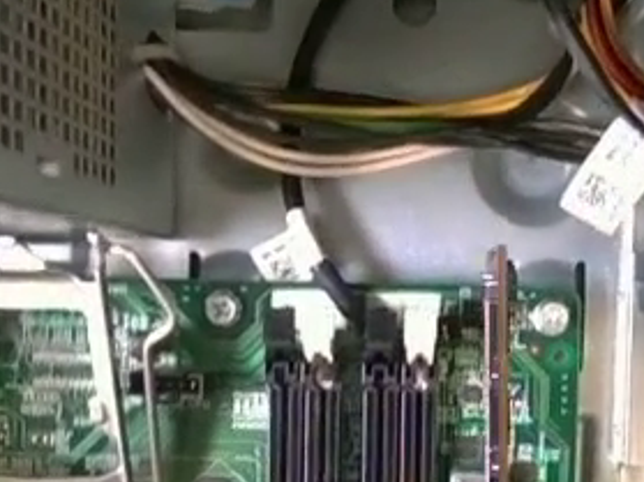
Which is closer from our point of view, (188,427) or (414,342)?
(414,342)

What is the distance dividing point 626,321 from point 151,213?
10.7cm

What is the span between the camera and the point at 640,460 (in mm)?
195

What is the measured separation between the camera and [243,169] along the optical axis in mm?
214

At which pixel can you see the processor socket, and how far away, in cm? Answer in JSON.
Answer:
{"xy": [21, 467], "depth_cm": 20.5}

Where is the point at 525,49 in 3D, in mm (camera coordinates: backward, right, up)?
(-210, 47, 44)

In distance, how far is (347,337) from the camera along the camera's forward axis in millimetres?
188

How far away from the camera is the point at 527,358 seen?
19.6 cm

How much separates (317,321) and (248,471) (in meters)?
0.04

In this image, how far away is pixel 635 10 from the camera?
0.506 ft

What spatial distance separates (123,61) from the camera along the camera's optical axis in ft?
0.60

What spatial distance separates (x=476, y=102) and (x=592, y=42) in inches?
1.65

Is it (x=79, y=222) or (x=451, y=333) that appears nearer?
(x=79, y=222)

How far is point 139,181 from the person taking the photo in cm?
19.0

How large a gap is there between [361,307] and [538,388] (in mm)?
43

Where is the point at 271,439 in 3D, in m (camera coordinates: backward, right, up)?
(-0.196, -0.011, -0.043)

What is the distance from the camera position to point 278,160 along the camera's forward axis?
19.9 centimetres

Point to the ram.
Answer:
(497, 441)
